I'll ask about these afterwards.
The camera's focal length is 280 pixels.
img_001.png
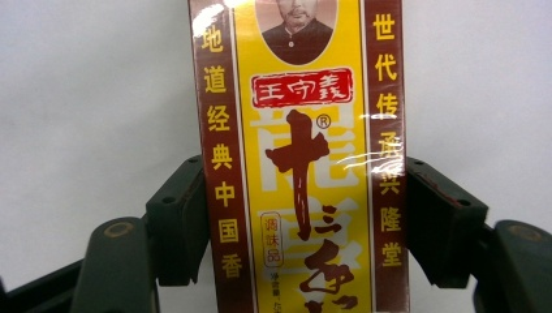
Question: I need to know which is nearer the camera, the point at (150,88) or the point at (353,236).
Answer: the point at (353,236)

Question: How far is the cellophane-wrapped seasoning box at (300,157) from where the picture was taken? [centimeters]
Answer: 7.3 cm

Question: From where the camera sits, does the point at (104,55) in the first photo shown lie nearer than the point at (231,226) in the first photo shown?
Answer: no

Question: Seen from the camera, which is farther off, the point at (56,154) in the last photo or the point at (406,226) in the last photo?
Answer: the point at (56,154) in the last photo

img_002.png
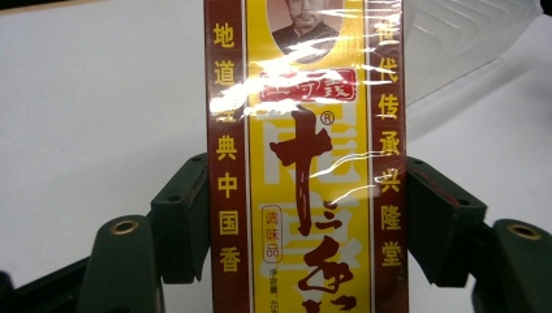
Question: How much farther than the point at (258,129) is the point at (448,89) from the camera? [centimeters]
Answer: 20.3 cm

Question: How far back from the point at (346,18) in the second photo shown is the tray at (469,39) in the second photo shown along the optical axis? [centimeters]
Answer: 15.8 cm

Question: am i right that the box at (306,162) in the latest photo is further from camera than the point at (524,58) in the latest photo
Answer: no

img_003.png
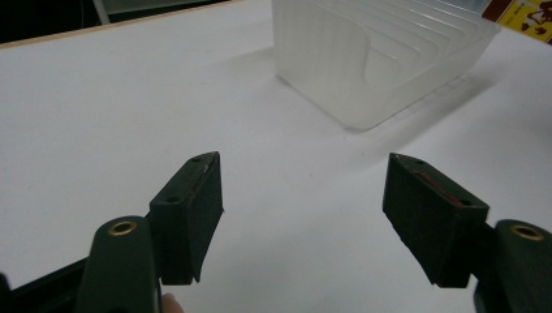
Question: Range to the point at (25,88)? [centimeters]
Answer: 27.5 cm

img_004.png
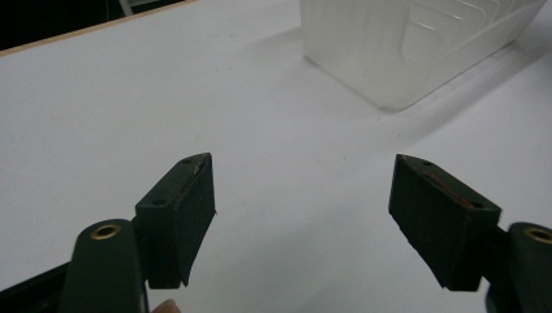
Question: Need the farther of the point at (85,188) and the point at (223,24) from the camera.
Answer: the point at (223,24)

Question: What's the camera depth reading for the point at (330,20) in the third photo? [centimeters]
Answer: 20.6 cm

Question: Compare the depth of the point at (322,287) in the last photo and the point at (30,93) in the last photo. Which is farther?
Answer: the point at (30,93) in the last photo

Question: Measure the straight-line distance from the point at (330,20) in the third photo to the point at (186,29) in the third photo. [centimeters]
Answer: 24.7 cm

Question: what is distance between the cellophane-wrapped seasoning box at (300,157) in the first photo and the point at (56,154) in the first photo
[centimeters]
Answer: 9.8 cm

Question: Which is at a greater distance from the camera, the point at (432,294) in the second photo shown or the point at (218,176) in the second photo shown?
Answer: the point at (432,294) in the second photo shown

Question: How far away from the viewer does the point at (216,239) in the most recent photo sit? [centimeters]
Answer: 17.4 cm

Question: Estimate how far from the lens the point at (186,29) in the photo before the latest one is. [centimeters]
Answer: 38.0 cm

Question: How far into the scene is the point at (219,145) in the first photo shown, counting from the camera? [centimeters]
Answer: 7.3 cm

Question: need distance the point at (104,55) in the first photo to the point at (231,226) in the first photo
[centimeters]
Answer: 8.1 cm

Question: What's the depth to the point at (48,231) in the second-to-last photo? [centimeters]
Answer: 17.8 cm

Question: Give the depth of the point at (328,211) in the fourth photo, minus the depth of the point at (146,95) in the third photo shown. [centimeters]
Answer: -9.2 cm

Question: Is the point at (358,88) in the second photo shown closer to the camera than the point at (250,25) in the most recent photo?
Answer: yes

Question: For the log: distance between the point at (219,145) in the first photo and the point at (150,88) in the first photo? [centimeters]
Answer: 5.1 cm

